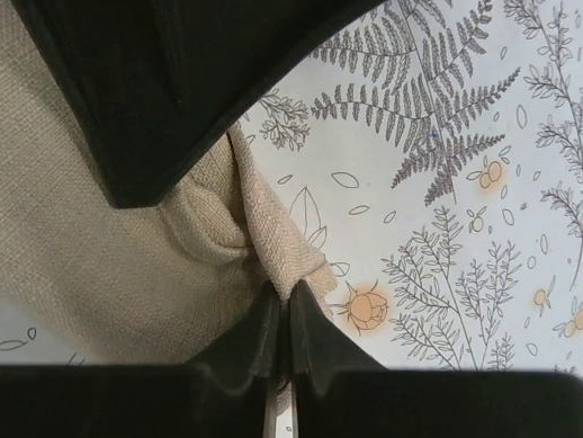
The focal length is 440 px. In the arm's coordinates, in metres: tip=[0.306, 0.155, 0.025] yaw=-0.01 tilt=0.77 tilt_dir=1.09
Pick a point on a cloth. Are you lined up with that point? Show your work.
Cloth: at (135, 285)
Spot straight below the gripper: (270, 278)
Gap right in the picture ≈ -0.048 m
Gap up in the picture ≈ 0.009 m
Picture right, in the arm's axes = (cos(yaw), sin(yaw)) = (cos(-0.01), sin(-0.01)) = (1.000, -0.010)
Picture up, in the arm's axes = (-sin(yaw), cos(yaw)) = (0.010, 1.000)
Move = gap right × picture right + gap up × picture up = -0.048 × (1.000, -0.010) + 0.009 × (0.010, 1.000) = (-0.048, 0.009) m
Target = tip + move = (0.306, 0.155) + (-0.048, 0.009) = (0.258, 0.164) m
Length of the move = √((-0.048)² + 0.009²) = 0.049 m
Lined up (within 0.02 m)? 0.049 ≥ 0.02, so no
